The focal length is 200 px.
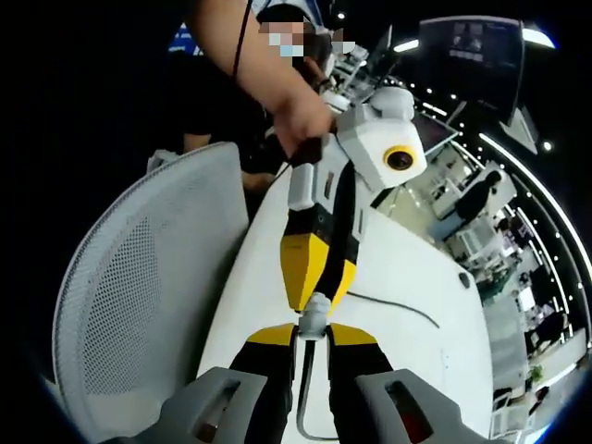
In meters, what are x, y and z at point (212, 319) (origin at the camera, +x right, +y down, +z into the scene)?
(-0.142, 0.140, 0.256)

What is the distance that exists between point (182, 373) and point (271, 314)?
17.2 cm

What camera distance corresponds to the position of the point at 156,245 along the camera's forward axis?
6.89 inches

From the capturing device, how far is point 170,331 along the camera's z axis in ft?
0.613

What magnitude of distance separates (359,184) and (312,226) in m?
0.075

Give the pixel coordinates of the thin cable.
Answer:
(303, 388)

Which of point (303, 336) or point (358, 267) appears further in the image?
point (358, 267)

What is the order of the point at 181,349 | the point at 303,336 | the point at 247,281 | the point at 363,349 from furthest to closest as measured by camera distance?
the point at 247,281 → the point at 181,349 → the point at 303,336 → the point at 363,349

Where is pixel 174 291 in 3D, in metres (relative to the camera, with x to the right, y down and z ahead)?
(-0.169, 0.081, 0.205)

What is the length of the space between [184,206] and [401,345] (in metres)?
0.483

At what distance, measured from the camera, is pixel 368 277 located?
427mm

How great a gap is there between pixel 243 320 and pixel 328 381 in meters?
0.168

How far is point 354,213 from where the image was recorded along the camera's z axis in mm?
157

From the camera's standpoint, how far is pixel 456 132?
14.69 inches

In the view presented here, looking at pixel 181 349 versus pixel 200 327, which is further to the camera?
pixel 200 327

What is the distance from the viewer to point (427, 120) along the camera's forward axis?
0.519 m

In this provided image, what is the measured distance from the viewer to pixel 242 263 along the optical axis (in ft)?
1.022

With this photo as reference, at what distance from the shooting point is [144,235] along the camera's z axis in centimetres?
15.7
